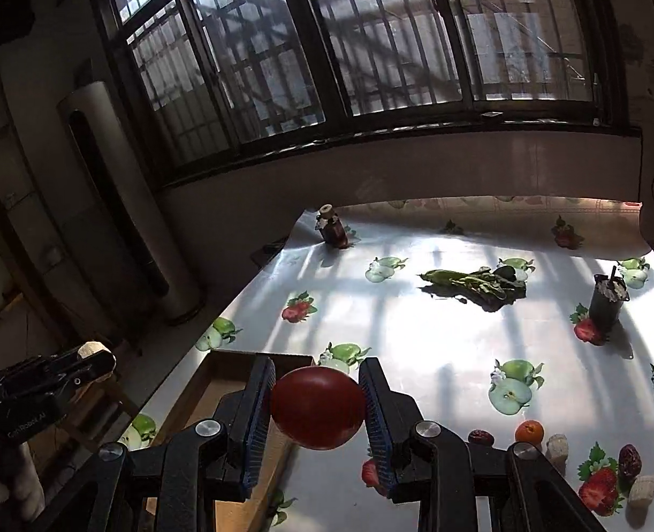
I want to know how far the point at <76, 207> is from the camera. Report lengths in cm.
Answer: 157.8
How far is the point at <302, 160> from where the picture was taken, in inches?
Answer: 58.3
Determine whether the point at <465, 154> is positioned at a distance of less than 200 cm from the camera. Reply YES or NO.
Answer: YES
